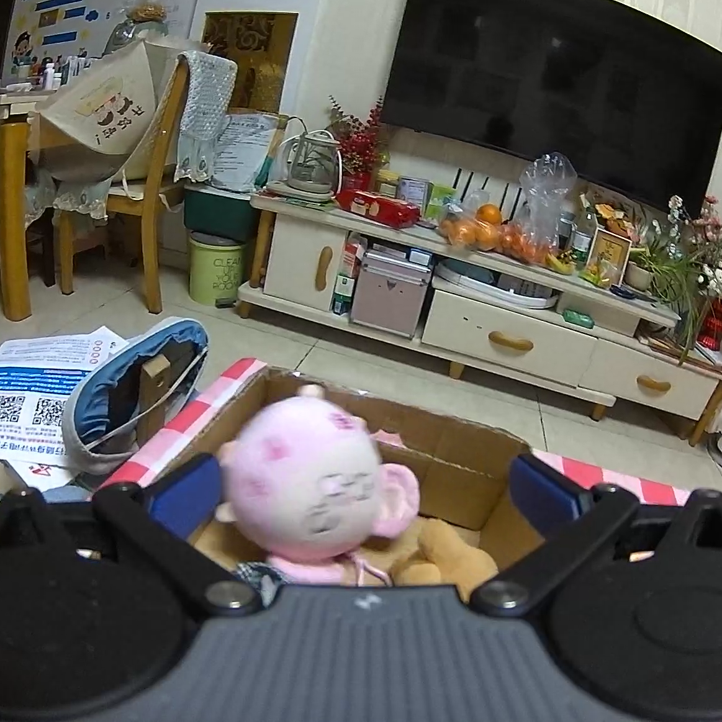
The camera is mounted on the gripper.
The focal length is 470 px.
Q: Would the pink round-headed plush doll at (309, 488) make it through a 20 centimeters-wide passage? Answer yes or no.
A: yes
